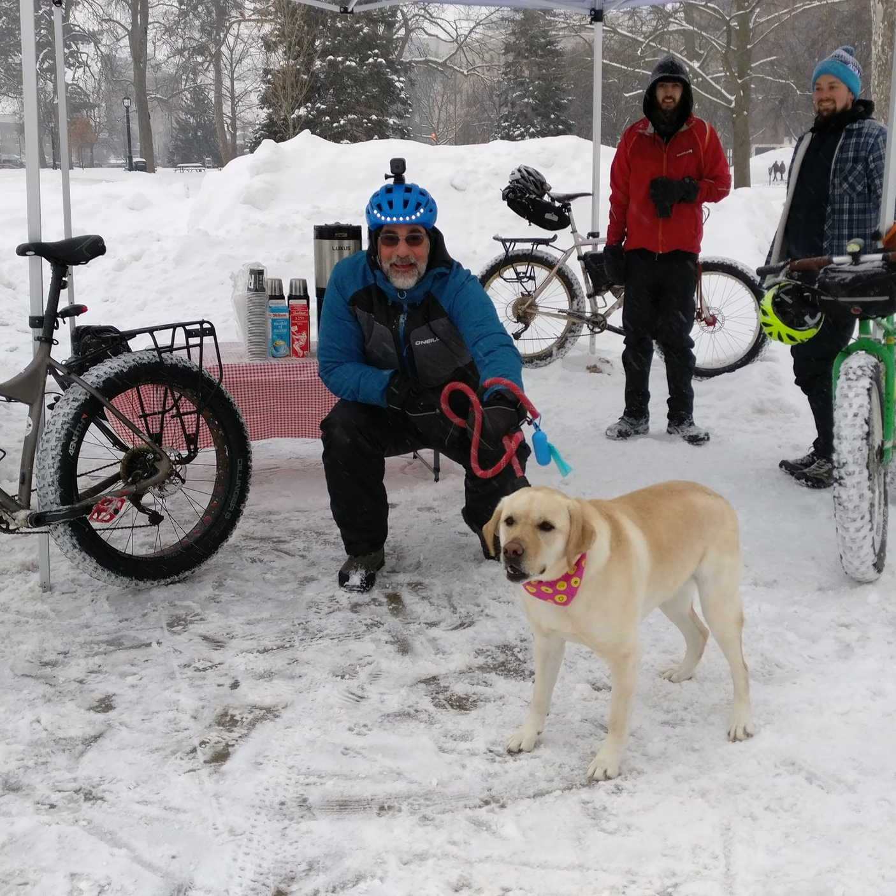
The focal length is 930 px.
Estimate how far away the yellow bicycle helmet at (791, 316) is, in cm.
375.6
